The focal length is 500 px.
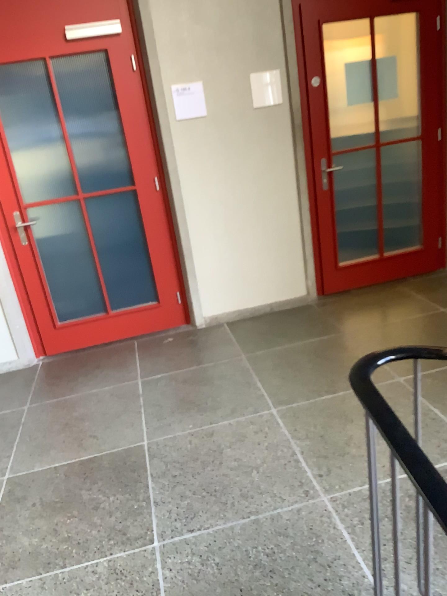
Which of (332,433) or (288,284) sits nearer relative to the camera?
(332,433)

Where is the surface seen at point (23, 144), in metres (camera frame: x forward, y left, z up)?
(3.29, 1.32, 1.00)

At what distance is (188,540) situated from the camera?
1924mm

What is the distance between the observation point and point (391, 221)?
4.02m

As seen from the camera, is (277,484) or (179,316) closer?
(277,484)

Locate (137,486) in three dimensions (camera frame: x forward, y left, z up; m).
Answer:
(2.24, 0.39, -0.85)

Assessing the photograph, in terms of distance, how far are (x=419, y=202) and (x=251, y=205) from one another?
1.39 m

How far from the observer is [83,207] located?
3.48 metres

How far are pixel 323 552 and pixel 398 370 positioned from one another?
47.4 inches

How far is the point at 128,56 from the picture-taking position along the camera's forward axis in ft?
10.6

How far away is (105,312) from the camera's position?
3748 mm

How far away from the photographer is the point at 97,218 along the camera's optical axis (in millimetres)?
3539

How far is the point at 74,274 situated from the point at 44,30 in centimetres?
158

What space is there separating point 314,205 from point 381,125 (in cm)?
78

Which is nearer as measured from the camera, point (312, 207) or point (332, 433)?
point (332, 433)

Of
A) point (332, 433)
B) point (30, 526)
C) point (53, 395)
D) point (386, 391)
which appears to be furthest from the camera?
point (53, 395)

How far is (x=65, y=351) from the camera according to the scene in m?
3.73

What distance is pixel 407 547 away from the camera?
163cm

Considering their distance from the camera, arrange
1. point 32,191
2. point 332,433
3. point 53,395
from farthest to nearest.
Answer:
point 32,191
point 53,395
point 332,433

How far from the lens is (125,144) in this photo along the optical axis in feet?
11.2

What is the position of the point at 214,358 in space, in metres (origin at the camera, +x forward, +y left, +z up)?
(3.31, 0.07, -0.41)

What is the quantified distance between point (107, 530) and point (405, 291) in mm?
2912

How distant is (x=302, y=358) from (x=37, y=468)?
1631mm
